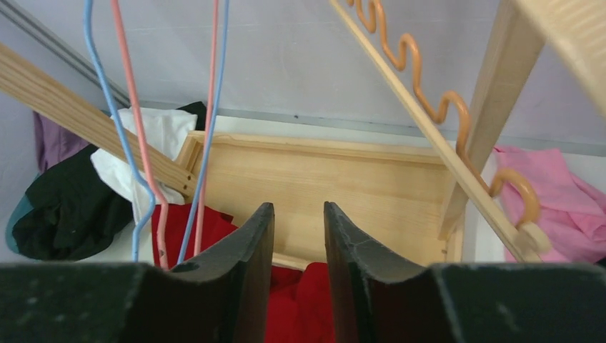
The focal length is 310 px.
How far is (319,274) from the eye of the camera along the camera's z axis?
0.464 metres

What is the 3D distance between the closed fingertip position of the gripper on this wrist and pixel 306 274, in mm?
346

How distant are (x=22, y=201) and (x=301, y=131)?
26.39 inches

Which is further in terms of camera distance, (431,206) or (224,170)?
(224,170)

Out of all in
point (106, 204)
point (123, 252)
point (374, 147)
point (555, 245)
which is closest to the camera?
point (555, 245)

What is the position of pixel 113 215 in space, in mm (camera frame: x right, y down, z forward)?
(-377, 86, 615)

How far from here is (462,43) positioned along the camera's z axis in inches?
16.02

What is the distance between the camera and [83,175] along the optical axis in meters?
0.647

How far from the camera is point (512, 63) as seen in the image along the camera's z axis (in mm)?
156

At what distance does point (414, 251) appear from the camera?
0.500m

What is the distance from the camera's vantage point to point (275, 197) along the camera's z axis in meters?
0.616

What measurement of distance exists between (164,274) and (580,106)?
590 mm

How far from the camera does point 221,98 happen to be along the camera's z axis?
2.427 feet

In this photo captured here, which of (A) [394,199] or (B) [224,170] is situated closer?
(A) [394,199]

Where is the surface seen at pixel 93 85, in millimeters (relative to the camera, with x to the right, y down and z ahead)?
(-560, -236, 827)

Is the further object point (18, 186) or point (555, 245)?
point (18, 186)

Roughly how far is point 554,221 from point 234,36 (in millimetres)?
581

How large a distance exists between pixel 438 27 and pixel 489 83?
27.0cm

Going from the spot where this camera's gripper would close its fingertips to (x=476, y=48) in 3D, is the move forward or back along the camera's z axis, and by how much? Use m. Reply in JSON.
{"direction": "forward", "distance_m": 0.257}

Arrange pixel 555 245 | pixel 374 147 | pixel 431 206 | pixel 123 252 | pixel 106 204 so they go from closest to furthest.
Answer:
pixel 555 245 → pixel 431 206 → pixel 374 147 → pixel 106 204 → pixel 123 252

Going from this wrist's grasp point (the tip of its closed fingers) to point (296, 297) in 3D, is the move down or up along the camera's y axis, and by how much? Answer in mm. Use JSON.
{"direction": "down", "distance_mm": 167}

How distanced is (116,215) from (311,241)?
0.399 m

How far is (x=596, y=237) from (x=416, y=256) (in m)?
0.238

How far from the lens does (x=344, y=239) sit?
0.096 m

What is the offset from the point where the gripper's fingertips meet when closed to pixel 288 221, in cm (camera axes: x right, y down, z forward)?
(-2.3, 7.6, 43.6)

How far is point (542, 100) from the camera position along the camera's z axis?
0.452 meters

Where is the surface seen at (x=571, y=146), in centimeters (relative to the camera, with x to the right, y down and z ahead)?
(44.6, -4.4, 50.6)
